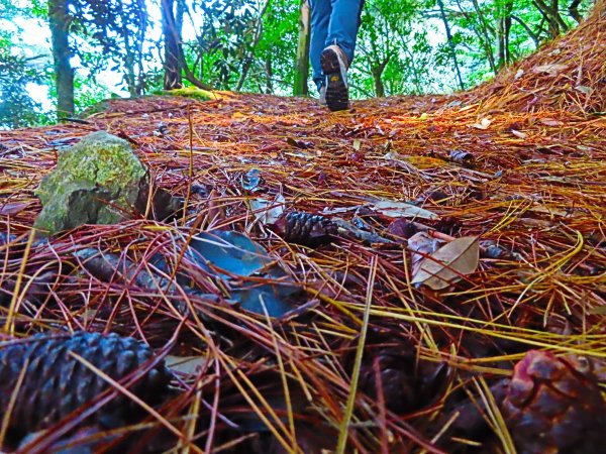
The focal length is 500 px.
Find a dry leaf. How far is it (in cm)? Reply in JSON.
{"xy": [448, 263], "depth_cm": 47.2}
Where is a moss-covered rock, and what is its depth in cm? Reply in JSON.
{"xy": [95, 186], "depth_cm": 55.8}
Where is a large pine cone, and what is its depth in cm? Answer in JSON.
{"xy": [306, 229], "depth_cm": 53.1}
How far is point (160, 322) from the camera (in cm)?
41.0
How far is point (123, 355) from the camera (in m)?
0.342
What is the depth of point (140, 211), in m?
0.561
